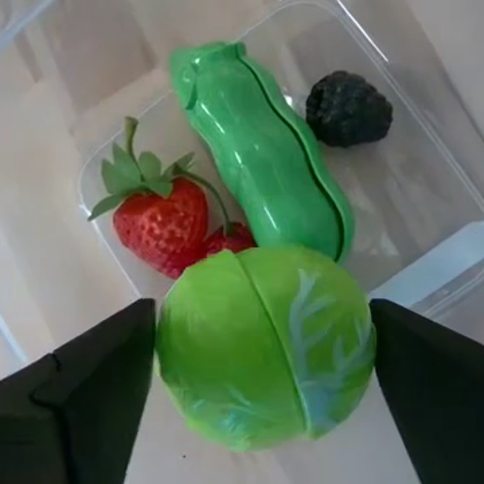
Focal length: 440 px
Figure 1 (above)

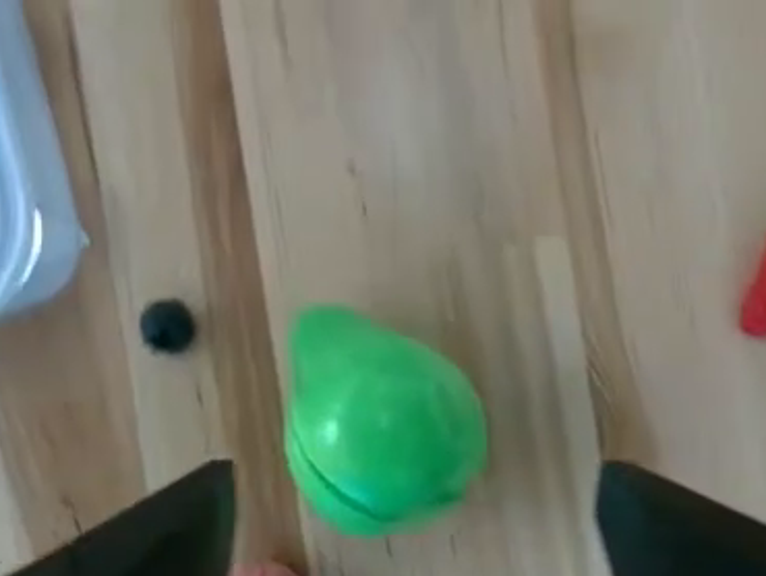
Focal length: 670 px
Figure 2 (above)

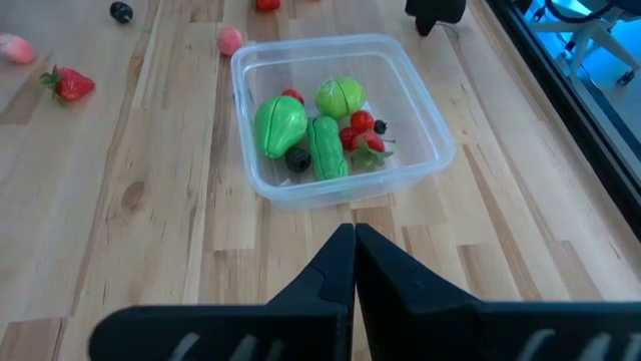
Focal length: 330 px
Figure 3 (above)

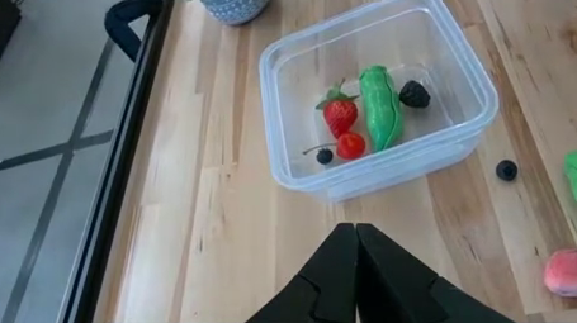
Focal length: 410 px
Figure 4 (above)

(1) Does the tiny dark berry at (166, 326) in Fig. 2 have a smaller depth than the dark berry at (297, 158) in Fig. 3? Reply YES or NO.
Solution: YES
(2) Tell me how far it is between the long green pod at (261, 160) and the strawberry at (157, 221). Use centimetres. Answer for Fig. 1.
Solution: approx. 3.7 centimetres
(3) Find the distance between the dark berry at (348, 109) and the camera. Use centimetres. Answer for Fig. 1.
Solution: approx. 13.3 centimetres
